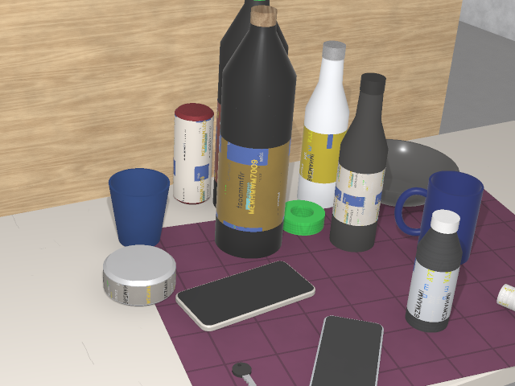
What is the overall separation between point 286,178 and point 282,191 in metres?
0.017

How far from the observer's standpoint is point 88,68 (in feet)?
4.631

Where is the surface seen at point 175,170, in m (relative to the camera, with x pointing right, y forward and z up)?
(-0.112, 1.228, 0.031)

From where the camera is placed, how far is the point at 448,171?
3.792ft

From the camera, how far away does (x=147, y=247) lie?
1077mm

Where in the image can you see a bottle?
(434, 274)

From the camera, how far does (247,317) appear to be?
1.020 m

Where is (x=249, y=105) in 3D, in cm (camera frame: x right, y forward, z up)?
(-1.0, 103.4, 10.1)

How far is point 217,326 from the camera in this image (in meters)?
0.999

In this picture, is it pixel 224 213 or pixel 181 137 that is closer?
pixel 224 213

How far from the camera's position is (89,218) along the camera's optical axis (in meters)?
1.196

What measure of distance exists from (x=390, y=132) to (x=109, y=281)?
90.2cm

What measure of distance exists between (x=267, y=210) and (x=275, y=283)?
93 mm

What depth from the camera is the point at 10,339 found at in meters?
0.965

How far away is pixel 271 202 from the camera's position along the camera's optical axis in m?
1.102

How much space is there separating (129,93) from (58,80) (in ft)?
0.408

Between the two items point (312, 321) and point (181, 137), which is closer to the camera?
point (312, 321)

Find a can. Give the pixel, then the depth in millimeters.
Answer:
(139, 275), 1024 millimeters

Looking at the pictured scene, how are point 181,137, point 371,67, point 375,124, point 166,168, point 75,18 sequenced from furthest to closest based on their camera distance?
point 371,67
point 166,168
point 75,18
point 181,137
point 375,124
